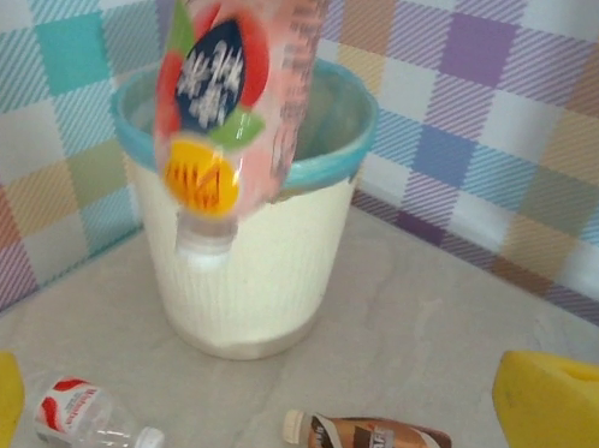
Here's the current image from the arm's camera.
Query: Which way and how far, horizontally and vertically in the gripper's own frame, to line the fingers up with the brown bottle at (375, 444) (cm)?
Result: It's 11.6 cm to the right and 33.7 cm down.
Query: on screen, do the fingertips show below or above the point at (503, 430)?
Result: In the photo, the fingertips are above the point at (503, 430).
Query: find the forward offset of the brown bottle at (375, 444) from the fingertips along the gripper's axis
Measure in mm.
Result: 231 mm.
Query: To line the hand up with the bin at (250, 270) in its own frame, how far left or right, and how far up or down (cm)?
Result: To center the bin at (250, 270) on the tool axis, the gripper moves 0.3 cm to the left and 18.7 cm down.
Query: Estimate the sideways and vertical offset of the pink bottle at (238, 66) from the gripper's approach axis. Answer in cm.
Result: The in-plane displacement from the gripper axis to the pink bottle at (238, 66) amounts to 0.7 cm to the left and 3.7 cm up.
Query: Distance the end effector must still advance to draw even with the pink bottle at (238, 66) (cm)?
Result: Still 12.3 cm.
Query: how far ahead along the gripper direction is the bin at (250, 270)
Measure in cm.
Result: 30.6 cm or so.
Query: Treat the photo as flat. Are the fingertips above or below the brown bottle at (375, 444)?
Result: In the photo, the fingertips are above the brown bottle at (375, 444).
